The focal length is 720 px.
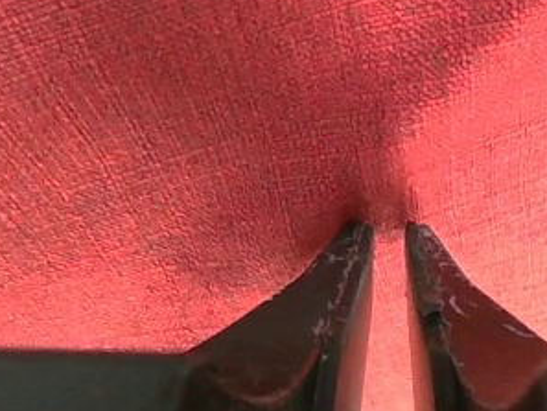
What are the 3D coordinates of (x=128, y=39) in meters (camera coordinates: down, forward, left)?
(-0.025, 0.109, 0.021)

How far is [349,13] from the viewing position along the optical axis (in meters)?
0.111

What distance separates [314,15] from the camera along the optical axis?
0.364 ft

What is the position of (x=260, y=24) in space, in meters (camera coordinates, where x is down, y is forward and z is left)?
(-0.028, 0.111, 0.002)

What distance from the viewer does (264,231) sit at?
144 mm

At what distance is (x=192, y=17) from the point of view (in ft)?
0.354

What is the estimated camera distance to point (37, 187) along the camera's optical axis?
12.8 cm

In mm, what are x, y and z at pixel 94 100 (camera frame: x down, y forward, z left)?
(-17, 116, 27)

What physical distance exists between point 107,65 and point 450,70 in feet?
0.187

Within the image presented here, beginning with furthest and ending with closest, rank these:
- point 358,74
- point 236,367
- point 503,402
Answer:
point 358,74 → point 236,367 → point 503,402

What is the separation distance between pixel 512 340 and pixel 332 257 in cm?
4.1

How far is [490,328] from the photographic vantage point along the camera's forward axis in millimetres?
87

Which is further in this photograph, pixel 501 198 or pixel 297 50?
pixel 501 198

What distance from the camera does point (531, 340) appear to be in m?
0.084

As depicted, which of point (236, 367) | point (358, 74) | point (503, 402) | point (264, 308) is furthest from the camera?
point (358, 74)

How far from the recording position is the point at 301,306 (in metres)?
0.097

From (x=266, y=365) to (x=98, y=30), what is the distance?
5.8 centimetres

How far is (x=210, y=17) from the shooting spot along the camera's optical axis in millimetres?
108

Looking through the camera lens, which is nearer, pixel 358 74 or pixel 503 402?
pixel 503 402

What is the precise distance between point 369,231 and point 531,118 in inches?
1.53

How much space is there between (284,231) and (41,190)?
0.045 metres

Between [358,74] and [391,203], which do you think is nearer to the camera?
[358,74]

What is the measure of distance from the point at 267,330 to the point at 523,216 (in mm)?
89
